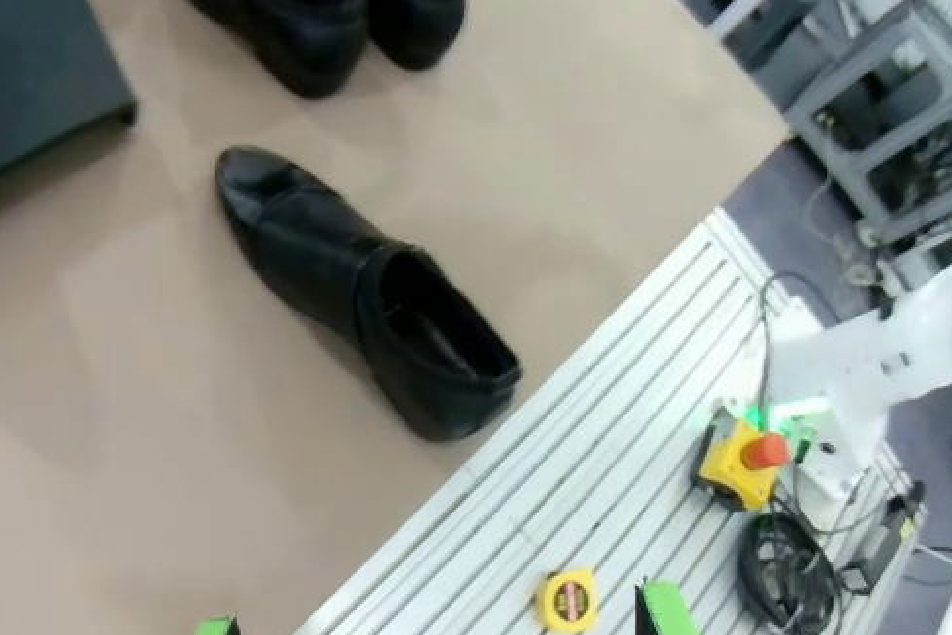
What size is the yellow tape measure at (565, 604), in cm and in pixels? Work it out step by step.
Physical size: about 6.0 cm
Endpoints: (565, 571), (565, 634)
Size in the image = 634 - 571 = 63 px
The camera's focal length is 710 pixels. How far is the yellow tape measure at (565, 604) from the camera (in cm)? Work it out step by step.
Depth = focal length * physical size / size in the image = 710 * 6.0 / 63 = 67.6 cm
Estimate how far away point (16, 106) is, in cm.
39.0
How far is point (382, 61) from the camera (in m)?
0.587
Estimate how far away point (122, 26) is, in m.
0.507
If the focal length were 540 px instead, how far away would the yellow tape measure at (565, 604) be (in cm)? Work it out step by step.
Depth = focal length * physical size / size in the image = 540 * 6.0 / 63 = 51.4 cm
